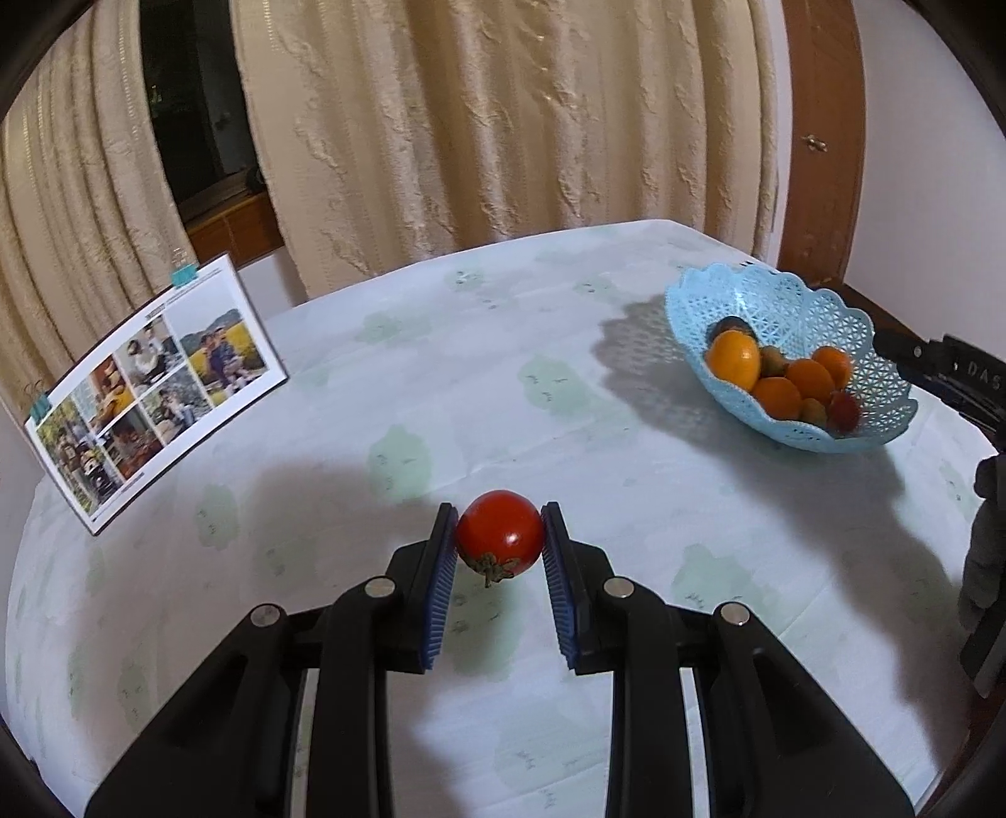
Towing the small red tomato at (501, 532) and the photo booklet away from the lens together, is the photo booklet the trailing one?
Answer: No.
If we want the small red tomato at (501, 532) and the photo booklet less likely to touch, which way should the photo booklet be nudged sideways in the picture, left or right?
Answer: Left.
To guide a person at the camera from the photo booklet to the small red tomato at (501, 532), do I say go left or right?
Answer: Right.
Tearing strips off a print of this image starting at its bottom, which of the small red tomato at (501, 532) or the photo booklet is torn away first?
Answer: The small red tomato.
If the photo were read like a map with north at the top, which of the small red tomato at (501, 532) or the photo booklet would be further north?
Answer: The photo booklet.
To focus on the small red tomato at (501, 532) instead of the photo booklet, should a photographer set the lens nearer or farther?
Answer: Nearer.
